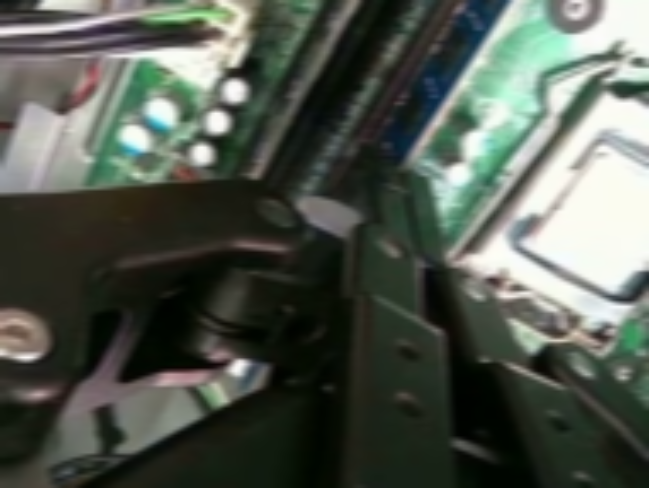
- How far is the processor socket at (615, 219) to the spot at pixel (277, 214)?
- 4.0 inches
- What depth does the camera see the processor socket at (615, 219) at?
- 7.3 inches
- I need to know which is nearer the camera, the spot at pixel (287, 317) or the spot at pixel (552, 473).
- the spot at pixel (552, 473)
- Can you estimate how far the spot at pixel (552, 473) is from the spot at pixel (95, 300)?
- 2.2 inches
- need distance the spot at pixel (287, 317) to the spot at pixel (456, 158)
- 3.4 inches
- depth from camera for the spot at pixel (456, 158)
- 7.3 inches
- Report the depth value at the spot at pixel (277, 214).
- 4.7 inches
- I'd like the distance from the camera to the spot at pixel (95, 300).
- 3.5 inches
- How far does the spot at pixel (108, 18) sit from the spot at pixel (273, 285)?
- 2.3 inches
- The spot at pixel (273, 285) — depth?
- 4.4 inches
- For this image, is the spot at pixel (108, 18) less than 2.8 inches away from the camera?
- no
